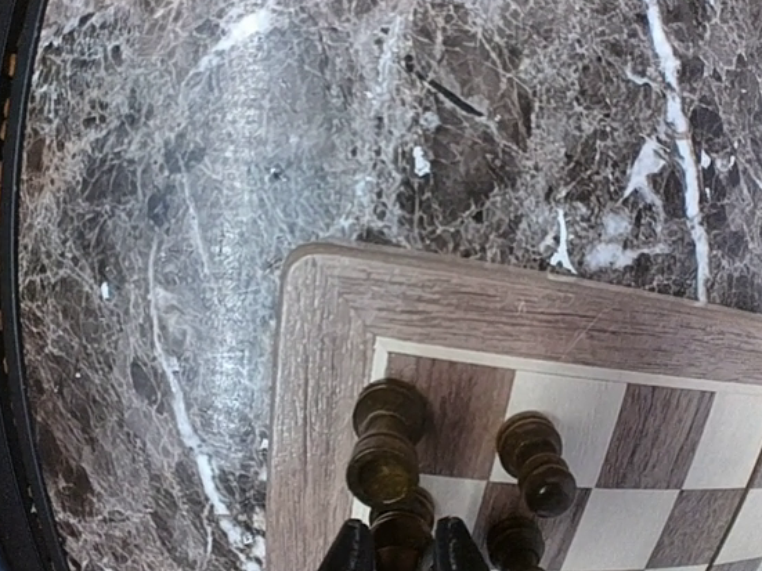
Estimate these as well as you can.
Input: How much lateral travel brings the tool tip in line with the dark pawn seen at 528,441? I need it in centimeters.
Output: Maybe 2.8 centimeters to the right.
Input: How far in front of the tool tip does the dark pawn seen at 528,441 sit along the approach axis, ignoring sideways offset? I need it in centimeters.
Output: Something like 1.5 centimeters.
